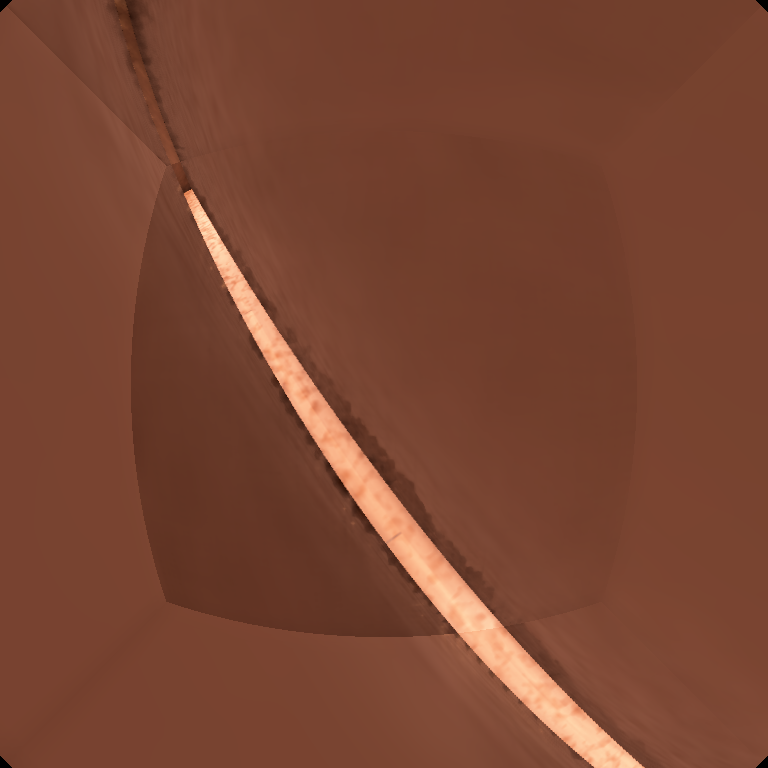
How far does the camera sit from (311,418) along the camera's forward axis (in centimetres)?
101.2

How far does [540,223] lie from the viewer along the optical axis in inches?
2.88

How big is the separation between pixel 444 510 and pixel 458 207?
38.3cm

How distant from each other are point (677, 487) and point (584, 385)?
0.049 m

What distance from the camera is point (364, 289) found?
21.2 centimetres

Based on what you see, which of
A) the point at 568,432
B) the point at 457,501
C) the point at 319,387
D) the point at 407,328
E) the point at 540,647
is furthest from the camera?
the point at 319,387

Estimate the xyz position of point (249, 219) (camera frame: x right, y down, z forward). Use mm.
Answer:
(-222, -271, 452)

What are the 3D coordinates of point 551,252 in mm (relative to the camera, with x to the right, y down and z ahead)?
(47, -37, 76)

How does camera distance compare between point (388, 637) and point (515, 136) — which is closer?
point (515, 136)

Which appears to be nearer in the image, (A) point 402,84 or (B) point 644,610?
(A) point 402,84

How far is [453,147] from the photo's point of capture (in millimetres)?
80

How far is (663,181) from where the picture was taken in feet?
0.123

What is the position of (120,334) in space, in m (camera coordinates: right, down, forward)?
(-0.050, -0.009, 0.046)

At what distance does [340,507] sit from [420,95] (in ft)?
1.021

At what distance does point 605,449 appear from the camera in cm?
9.5

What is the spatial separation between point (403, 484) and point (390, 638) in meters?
0.507

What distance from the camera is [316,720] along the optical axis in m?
0.025

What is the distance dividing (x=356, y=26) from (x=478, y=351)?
0.146 m

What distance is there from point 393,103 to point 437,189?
37mm

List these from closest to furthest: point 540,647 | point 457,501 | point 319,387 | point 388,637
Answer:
point 388,637 < point 457,501 < point 540,647 < point 319,387

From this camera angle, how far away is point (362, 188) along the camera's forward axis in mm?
137

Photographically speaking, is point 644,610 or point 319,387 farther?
point 319,387

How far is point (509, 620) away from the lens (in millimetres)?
492
